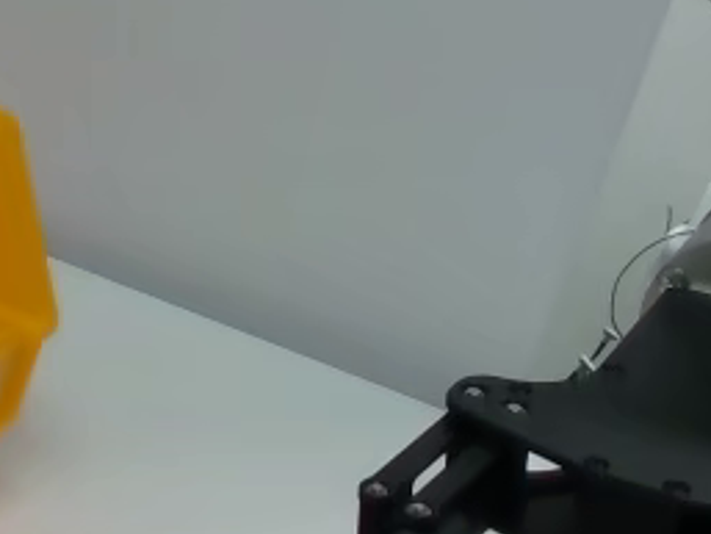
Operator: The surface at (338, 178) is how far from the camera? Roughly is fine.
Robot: 85 centimeters, roughly.
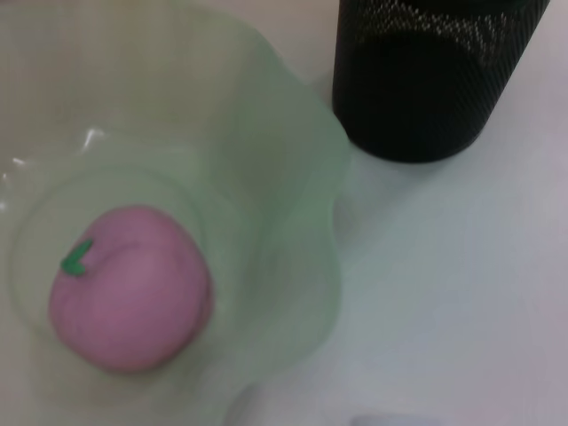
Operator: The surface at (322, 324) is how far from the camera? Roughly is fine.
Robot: 18 centimeters, roughly.
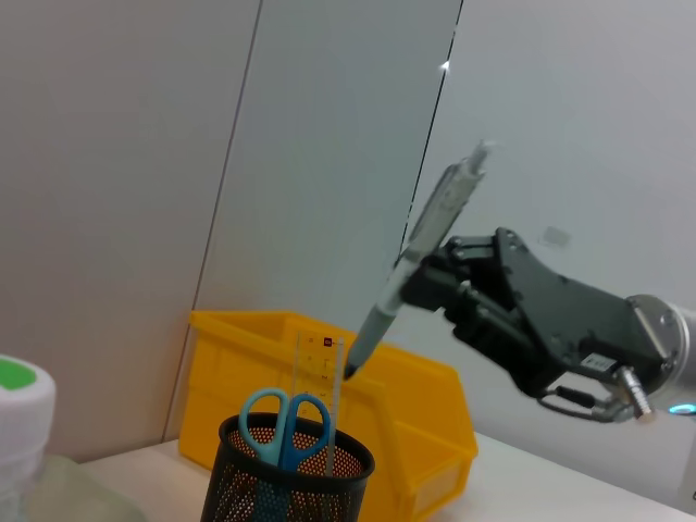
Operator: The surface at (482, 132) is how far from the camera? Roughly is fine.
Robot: 87 centimeters, roughly.
